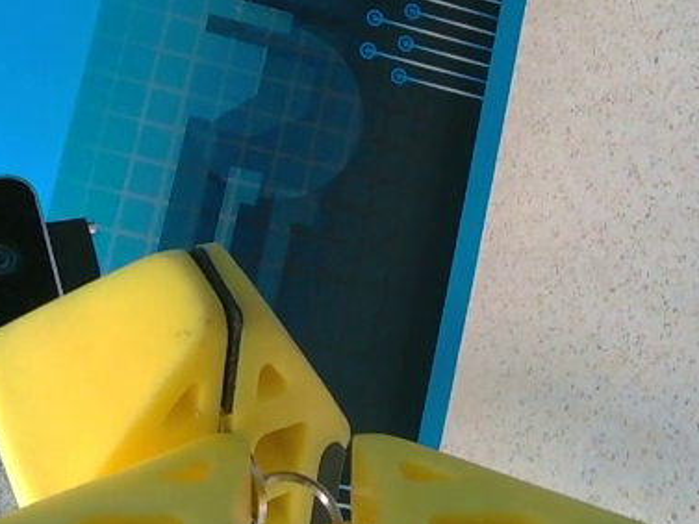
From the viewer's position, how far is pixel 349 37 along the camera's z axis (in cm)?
75.2

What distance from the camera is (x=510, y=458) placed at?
0.573m

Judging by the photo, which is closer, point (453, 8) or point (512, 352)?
point (512, 352)

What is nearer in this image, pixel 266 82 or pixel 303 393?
pixel 303 393

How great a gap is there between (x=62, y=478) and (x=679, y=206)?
0.431 m

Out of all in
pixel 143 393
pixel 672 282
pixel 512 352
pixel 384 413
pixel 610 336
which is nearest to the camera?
pixel 143 393

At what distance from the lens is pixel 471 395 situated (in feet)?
2.157

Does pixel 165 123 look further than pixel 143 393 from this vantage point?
Yes

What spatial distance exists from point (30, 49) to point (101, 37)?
68 millimetres

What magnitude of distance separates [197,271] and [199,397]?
1.6 centimetres

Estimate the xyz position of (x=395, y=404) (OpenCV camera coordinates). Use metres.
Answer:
(0.046, 0.146, 0.772)

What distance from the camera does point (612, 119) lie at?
1.749 feet

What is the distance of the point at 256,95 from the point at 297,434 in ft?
2.148

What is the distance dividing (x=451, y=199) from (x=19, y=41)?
468 millimetres

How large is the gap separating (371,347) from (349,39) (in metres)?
0.323

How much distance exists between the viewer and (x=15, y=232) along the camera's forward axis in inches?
6.82

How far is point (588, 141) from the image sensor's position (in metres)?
0.557

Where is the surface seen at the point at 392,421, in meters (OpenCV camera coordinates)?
(0.042, 0.163, 0.771)

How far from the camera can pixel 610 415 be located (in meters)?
0.471

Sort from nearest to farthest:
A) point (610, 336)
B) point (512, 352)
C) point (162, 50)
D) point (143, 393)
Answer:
point (143, 393) → point (610, 336) → point (512, 352) → point (162, 50)

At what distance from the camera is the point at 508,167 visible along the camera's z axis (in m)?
0.680

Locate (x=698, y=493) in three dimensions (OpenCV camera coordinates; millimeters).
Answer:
(177, 117, 395)

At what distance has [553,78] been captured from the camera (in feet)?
2.071
